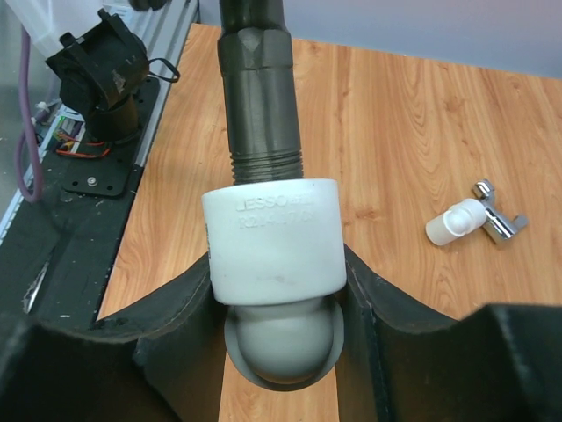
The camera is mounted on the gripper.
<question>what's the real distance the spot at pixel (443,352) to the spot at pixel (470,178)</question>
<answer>21.2 in.</answer>
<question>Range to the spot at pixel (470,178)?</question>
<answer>20.5 in.</answer>
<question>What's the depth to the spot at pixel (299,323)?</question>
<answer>3.8 in.</answer>
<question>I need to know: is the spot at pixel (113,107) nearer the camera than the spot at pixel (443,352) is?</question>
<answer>No.</answer>
